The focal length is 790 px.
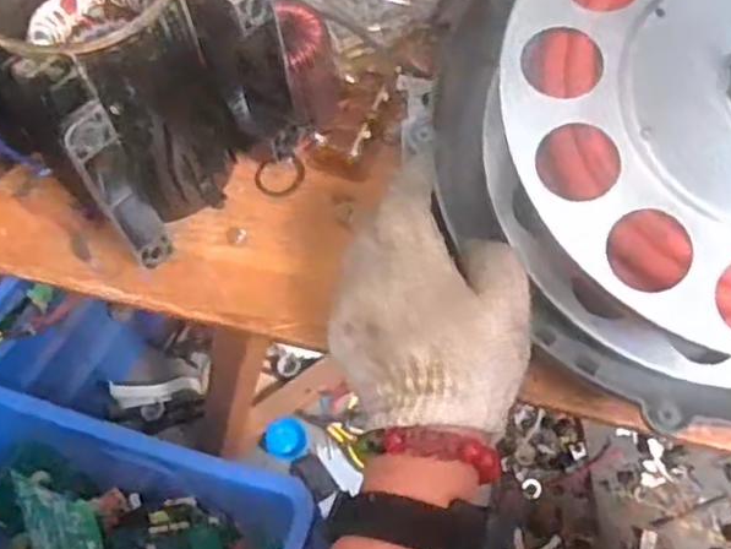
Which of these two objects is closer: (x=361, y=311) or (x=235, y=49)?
(x=361, y=311)

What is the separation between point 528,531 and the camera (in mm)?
1089

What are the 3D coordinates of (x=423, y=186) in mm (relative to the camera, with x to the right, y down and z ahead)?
(30, -43, 399)

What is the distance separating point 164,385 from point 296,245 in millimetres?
793

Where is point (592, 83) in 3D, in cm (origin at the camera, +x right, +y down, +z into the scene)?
(11.2, -9.2, 38.9)

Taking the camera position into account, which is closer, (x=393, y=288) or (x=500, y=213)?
(x=393, y=288)

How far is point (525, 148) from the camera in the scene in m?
0.380

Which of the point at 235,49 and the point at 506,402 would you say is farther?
the point at 235,49

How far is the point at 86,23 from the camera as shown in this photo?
434 millimetres

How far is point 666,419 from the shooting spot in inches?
14.48

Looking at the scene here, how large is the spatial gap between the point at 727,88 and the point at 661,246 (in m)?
0.085

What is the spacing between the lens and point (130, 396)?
115.9cm

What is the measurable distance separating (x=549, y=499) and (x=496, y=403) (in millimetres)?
806

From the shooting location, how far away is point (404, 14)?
0.524 meters

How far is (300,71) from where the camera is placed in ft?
1.521

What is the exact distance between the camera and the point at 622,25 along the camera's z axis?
0.397 metres

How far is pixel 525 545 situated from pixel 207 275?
792mm

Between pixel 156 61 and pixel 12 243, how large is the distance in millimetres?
163

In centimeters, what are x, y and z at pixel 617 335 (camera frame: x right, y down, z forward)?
(13.2, 3.2, 40.5)

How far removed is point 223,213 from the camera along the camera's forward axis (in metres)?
0.482
